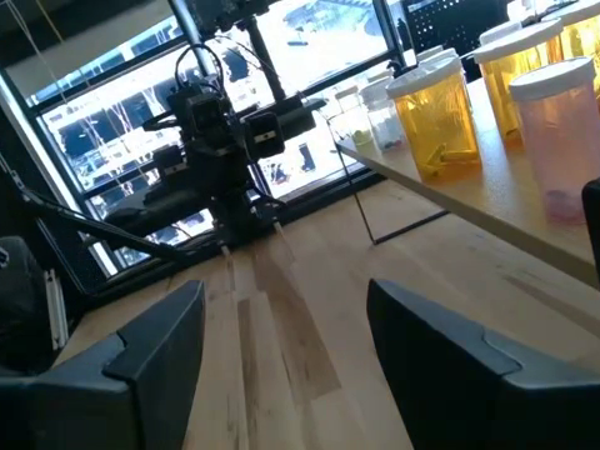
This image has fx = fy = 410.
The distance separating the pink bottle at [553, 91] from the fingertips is 12.8 cm.
